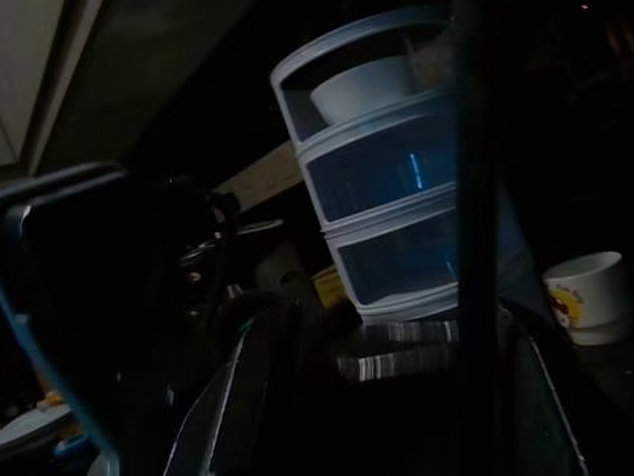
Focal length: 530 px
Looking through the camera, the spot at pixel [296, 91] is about 64 centimeters away.
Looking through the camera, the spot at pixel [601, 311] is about 53 centimeters away.
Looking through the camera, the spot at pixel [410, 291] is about 59 centimeters away.
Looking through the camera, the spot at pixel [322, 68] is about 60 centimeters away.
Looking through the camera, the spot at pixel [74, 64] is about 105 centimeters away.
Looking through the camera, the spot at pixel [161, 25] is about 98 centimeters away.
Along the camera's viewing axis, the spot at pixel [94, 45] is 98 centimeters out.
